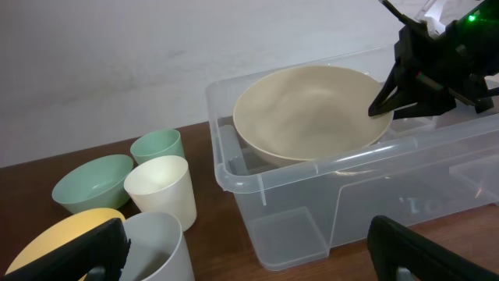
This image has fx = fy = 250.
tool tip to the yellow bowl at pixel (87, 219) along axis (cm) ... 16.8
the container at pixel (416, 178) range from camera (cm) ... 22.6
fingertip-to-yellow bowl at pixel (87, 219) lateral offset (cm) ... left by 20.4
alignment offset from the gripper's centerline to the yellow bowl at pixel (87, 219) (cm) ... left by 20.4, down by 15.5
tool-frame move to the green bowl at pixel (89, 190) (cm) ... left by 27.9, down by 19.6, forward by 28.2
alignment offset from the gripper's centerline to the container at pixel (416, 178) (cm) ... right by 15.1, down by 5.7
